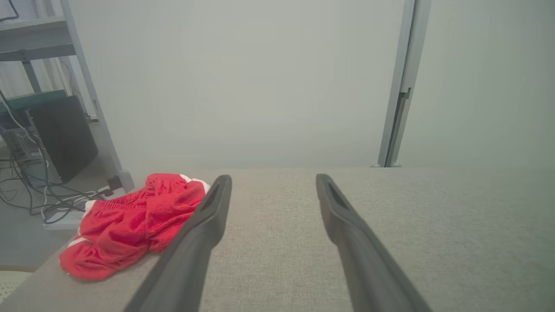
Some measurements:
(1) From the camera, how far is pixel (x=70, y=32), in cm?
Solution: 60.0 cm or so.
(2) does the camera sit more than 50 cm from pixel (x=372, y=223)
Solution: nope
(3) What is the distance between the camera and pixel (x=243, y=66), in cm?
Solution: Approximately 64.9 cm.
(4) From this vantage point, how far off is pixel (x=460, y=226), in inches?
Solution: Close to 10.8 in.
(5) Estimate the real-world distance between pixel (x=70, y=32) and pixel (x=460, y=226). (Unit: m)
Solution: I'd say 1.016 m.
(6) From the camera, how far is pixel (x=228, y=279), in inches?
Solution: That's 8.9 in.
